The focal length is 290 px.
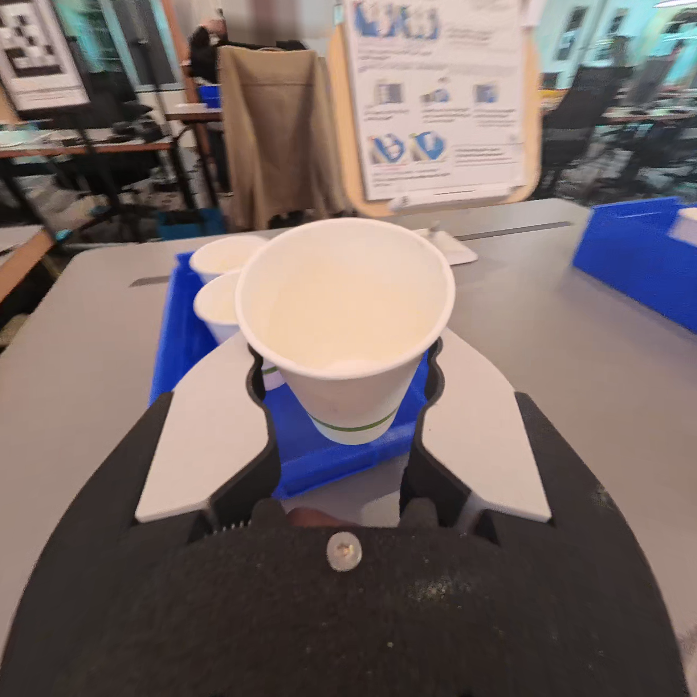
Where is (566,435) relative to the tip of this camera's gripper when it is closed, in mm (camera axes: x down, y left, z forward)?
(98, -221, 152)

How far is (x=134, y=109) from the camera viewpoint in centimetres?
197.0

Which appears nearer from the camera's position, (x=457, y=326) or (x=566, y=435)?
(x=566, y=435)

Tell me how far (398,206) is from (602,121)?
11.088 feet

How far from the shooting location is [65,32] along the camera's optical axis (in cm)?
75.0

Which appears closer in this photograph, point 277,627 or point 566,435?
point 277,627

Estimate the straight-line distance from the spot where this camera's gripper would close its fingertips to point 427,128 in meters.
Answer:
0.42

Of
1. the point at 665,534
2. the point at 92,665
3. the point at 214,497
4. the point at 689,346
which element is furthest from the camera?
the point at 689,346

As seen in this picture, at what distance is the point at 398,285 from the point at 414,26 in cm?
46.7

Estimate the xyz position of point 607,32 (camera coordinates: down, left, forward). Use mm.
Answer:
(-5211, -4282, 4828)

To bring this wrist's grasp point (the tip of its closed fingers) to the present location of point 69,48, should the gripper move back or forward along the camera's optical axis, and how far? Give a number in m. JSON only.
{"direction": "forward", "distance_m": 0.621}

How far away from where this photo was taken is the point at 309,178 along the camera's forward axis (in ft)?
5.70

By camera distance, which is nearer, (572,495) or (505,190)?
(572,495)

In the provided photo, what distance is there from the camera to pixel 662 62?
2.30 metres

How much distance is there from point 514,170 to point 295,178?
1530 mm

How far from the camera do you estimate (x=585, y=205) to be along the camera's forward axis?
9.844 feet

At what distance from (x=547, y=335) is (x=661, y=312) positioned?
0.20 m

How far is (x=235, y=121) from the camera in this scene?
4.490 feet

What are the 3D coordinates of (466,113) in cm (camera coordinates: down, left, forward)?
(-34.4, -17.3, 42.7)

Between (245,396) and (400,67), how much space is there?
0.50 metres

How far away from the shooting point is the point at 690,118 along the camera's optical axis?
2479mm

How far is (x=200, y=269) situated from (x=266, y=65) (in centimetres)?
157.8

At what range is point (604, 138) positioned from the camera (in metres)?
4.66

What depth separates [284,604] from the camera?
0.04 metres

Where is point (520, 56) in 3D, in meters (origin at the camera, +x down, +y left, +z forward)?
(-0.439, -0.258, 0.439)

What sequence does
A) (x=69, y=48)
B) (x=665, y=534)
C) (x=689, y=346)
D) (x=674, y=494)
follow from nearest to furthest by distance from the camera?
(x=665, y=534), (x=674, y=494), (x=689, y=346), (x=69, y=48)

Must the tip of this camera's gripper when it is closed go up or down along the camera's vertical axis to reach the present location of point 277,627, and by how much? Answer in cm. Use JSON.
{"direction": "down", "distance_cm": 4.9}
